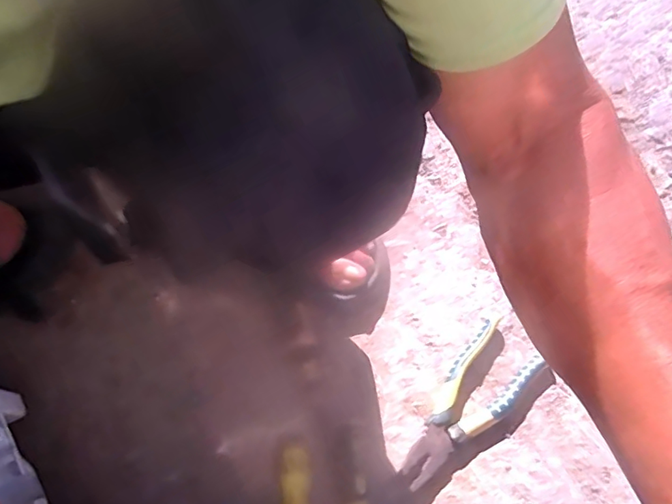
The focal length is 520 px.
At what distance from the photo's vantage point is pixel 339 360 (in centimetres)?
53.3

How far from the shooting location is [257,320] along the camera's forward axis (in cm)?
55.0

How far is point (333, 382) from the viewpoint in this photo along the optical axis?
0.518m

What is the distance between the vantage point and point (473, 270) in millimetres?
580

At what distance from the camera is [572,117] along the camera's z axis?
10.06 inches

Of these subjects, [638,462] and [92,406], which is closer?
[638,462]

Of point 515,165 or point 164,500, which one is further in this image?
point 164,500

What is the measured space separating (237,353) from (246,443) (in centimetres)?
9.0

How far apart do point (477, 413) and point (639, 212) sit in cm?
30.4

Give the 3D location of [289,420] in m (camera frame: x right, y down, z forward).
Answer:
(-0.044, 0.163, 0.489)

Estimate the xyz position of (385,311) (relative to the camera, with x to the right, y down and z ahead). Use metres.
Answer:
(0.054, 0.067, 0.560)

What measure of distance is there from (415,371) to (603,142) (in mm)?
325

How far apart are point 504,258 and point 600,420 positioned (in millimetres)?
96

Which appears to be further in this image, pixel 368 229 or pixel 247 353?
pixel 247 353

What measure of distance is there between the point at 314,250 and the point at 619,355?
0.565 ft

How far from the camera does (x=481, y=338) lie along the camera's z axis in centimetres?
52.2

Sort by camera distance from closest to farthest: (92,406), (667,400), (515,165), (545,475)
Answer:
(667,400), (515,165), (545,475), (92,406)

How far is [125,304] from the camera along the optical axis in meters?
0.571

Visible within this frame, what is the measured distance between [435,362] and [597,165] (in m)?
0.318

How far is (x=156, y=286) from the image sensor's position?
1.883ft

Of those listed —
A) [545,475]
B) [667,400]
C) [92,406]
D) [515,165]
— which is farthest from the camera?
[92,406]

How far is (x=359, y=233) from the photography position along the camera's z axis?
0.287 metres

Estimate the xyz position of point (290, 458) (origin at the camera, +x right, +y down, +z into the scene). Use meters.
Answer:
(-0.040, 0.184, 0.452)
